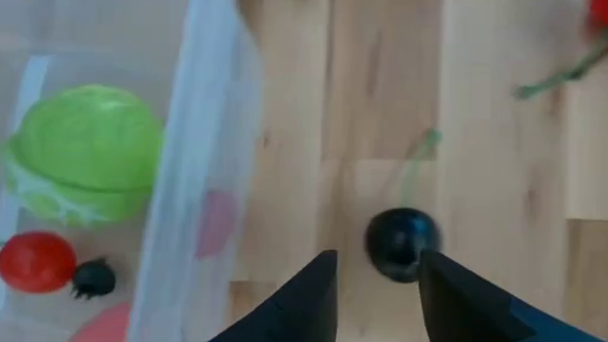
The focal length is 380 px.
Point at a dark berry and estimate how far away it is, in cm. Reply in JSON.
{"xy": [400, 243], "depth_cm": 12.3}
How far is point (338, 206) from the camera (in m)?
0.145
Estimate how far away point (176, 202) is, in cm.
12.6
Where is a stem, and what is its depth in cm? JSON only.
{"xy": [582, 66], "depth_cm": 13.1}
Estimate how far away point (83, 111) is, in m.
0.121
